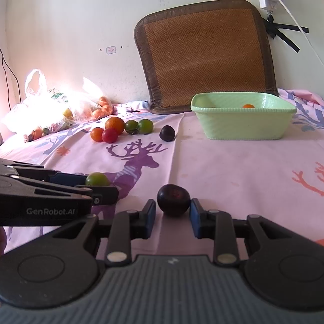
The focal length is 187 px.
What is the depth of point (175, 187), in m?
0.140
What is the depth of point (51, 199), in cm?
8.8
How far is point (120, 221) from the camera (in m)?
0.084
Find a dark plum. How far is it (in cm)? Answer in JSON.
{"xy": [173, 202], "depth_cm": 13.5}
